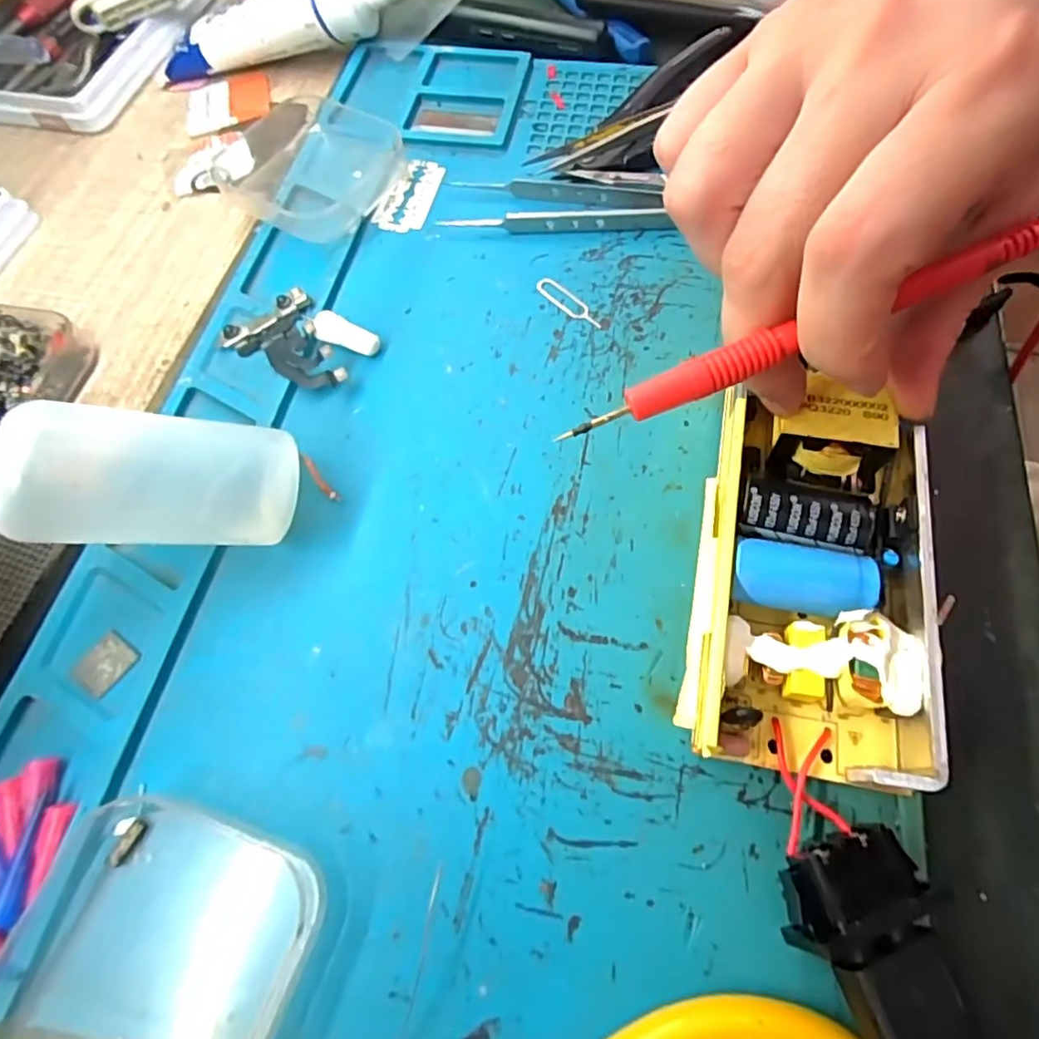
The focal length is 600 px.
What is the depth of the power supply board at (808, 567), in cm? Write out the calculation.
Opposite edges: (821, 378), (824, 781)
True size ~ 11.2 cm
Size in pixels = sqrt((824 - 821)**2 + (781 - 378)**2) = 403 px
Distance = focal length * true size / size in pixels = 600 * 11.2 / 403 = 16.7 cm
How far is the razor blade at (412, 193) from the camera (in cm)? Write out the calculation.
Opposite edges: (425, 161), (392, 233)
True size ~ 3.4 cm
Size in pixels = sqrt((425 - 392)**2 + (233 - 161)**2) = 79 px
Distance = focal length * true size / size in pixels = 600 * 3.4 / 79 = 25.8 cm
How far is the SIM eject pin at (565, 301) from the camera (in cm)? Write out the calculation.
Opposite edges: (538, 281), (601, 330)
True size ~ 3.0 cm
Size in pixels = sqrt((601 - 538)**2 + (330 - 281)**2) = 80 px
Distance = focal length * true size / size in pixels = 600 * 3.0 / 80 = 22.5 cm
